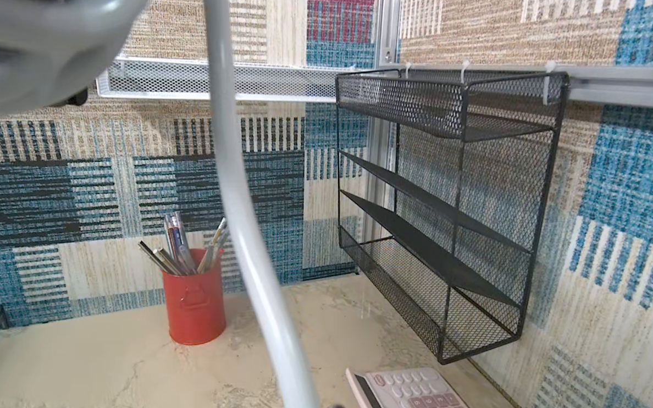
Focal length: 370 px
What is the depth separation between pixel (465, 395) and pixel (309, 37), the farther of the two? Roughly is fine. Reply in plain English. About 20 centimetres further away.
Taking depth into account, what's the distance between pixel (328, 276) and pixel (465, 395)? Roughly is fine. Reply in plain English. approx 43 centimetres
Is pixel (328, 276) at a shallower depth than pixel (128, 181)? No.
